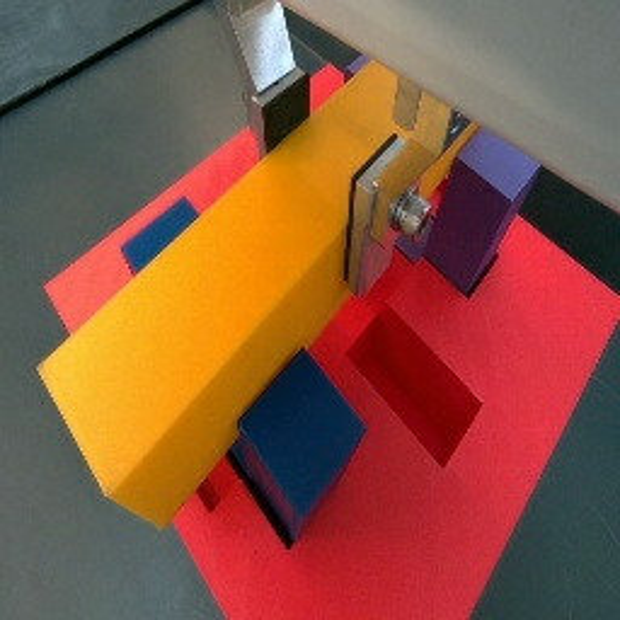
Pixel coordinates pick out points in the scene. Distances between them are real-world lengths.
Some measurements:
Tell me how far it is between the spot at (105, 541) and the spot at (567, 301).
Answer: 0.274 meters
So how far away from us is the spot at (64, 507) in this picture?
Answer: 0.212 meters
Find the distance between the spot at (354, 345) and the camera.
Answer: 0.214 meters
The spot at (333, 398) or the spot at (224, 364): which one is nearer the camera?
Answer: the spot at (224, 364)
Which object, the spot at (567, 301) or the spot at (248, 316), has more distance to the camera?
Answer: the spot at (567, 301)
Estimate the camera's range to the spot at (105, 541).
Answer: 0.205 meters
